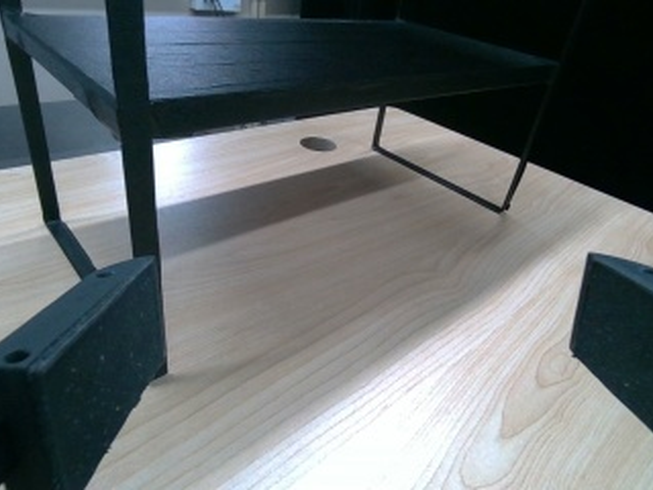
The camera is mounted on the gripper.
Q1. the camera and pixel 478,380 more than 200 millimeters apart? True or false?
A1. True

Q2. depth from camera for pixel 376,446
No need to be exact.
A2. 25 centimeters, roughly.

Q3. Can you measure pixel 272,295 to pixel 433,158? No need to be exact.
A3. About 43 centimeters apart.

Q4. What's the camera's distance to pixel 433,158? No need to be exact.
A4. That's 69 centimeters.

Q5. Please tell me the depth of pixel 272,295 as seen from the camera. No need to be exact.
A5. Roughly 35 centimeters from the viewpoint.

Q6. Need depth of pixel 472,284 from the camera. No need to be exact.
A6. About 41 centimeters.

